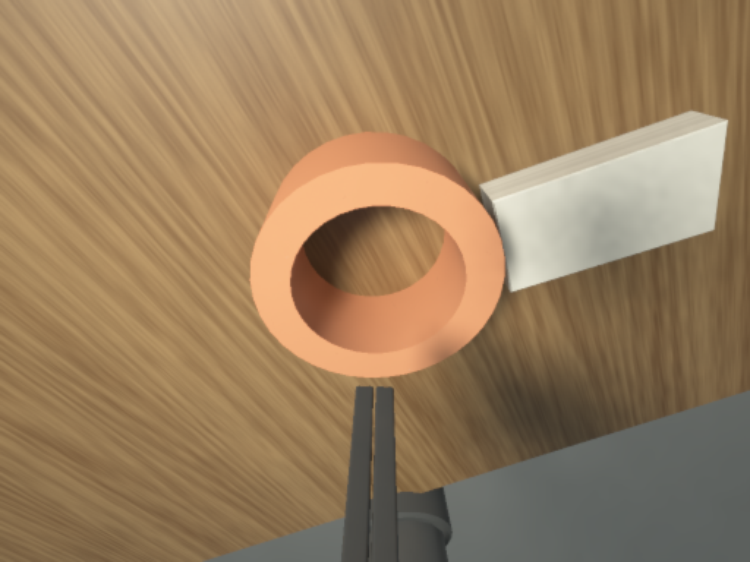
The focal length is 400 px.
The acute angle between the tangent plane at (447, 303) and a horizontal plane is 90 degrees.
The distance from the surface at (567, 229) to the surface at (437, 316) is 0.074 m.
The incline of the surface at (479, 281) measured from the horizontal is 0 degrees.
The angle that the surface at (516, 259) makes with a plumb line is 90 degrees.
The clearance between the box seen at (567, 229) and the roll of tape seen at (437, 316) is 0.005 m.
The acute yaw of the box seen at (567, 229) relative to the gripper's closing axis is 21 degrees.
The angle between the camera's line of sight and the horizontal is 57 degrees.
